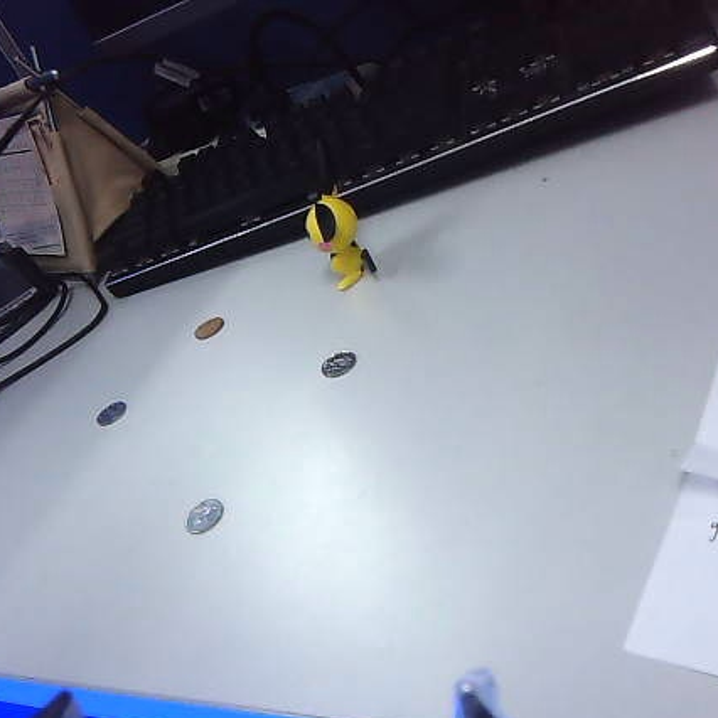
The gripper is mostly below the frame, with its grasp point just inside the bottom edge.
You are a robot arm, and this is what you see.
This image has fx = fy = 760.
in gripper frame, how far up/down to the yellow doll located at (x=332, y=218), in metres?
Down 0.051 m.

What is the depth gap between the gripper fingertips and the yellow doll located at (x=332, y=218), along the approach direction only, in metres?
About 0.347 m.

